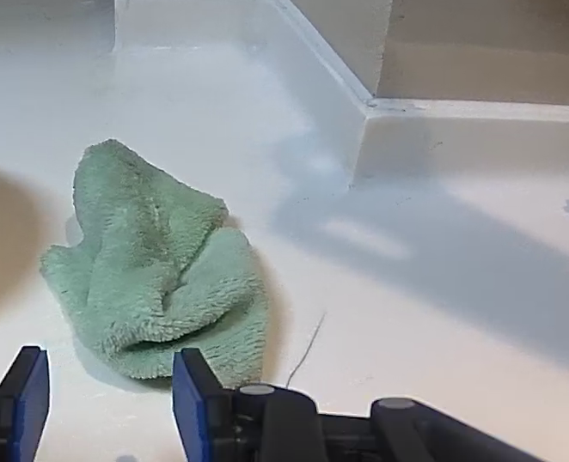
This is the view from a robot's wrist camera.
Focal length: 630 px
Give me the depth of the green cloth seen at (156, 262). Approx. 27.5 centimetres.
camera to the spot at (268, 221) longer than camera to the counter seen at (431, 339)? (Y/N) Y.
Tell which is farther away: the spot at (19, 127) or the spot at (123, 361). The spot at (19, 127).
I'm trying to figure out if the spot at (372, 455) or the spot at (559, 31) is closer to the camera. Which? The spot at (372, 455).
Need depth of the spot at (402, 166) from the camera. Approx. 42.2 centimetres.
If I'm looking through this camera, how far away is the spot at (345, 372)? Approx. 30.1 centimetres.
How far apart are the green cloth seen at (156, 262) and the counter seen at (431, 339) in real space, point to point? Approx. 15.0 centimetres.
